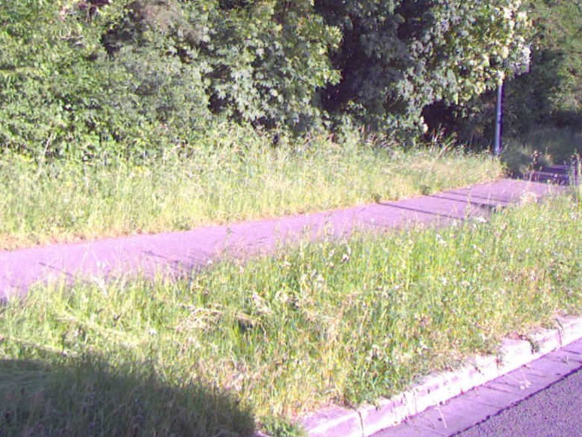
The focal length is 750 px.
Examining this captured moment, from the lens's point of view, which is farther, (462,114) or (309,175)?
(462,114)

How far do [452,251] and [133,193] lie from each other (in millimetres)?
4383

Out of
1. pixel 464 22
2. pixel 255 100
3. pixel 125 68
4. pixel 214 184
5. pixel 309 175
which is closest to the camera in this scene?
pixel 214 184

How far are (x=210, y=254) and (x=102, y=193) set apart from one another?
2227 millimetres

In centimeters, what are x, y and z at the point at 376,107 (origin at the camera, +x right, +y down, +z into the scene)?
(195, -250, 1761)

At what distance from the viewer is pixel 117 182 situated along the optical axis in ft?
31.8

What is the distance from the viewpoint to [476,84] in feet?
62.2

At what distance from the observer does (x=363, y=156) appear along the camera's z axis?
14826mm

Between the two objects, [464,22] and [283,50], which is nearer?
[283,50]

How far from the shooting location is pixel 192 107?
47.7ft

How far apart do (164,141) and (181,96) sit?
2482mm

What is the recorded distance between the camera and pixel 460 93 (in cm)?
1954

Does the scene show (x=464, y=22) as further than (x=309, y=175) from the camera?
Yes

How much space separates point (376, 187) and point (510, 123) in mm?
14849

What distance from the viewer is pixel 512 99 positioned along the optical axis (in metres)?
26.0

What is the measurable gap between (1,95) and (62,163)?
1287mm

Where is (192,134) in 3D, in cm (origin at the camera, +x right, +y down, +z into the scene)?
(-160, -130, 1192)

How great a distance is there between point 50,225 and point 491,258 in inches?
181

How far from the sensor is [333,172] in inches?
540

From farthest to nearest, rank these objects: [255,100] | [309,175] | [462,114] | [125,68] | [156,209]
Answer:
1. [462,114]
2. [255,100]
3. [309,175]
4. [125,68]
5. [156,209]

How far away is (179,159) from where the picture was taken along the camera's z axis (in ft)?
35.3

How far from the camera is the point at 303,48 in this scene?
49.1 ft

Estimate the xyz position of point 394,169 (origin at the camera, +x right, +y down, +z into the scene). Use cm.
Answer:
(203, -97, 1530)
